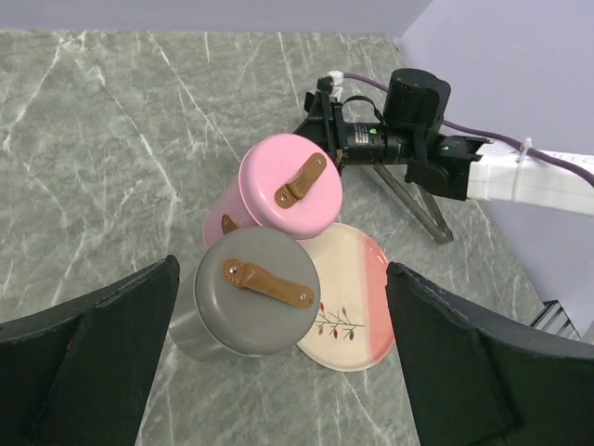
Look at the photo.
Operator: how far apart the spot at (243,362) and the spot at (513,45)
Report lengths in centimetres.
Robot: 77.0 cm
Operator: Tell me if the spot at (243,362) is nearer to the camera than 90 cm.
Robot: yes
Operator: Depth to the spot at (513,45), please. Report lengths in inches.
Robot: 28.1 in
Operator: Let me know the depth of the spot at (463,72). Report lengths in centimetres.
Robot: 79.9 cm
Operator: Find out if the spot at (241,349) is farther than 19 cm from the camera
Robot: yes
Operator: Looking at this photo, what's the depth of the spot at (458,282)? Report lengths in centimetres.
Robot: 65.6 cm
